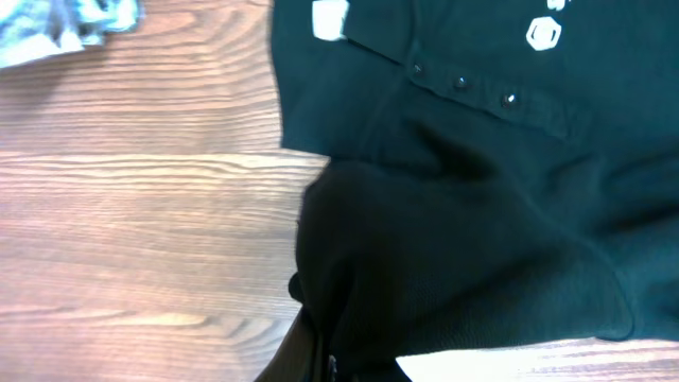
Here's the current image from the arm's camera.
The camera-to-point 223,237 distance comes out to 328 mm.
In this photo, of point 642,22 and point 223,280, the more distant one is point 223,280.
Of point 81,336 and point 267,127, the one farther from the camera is point 81,336.
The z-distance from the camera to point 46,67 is 322 mm.
